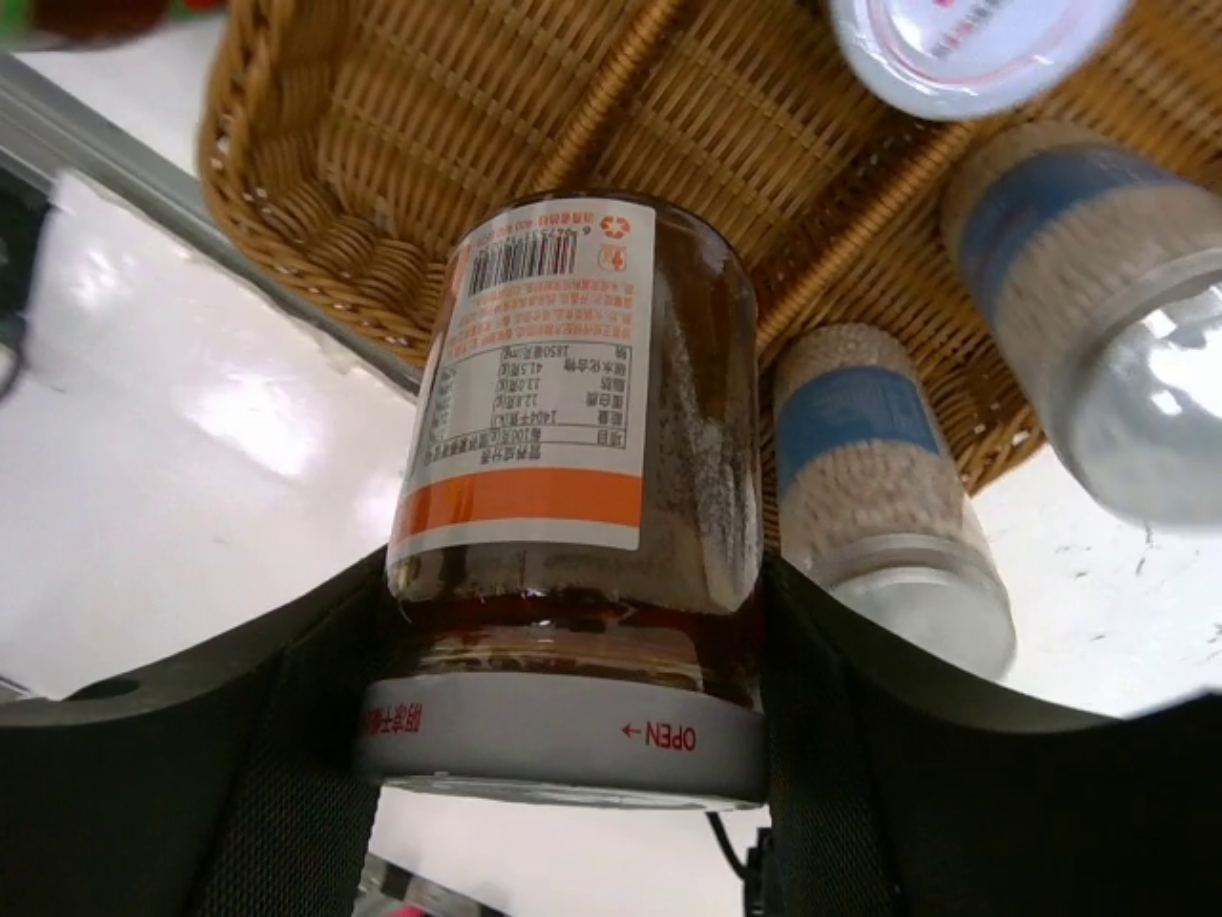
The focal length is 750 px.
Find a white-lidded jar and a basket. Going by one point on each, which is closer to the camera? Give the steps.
White-lidded jar: at (940, 58), depth ≈ 16.1 cm
Basket: at (371, 125), depth ≈ 28.2 cm
Compare the depths: 16.1 < 28.2
Closer to the camera: white-lidded jar
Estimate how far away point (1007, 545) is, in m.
0.37
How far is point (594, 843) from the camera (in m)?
0.63
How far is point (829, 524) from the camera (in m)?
0.21
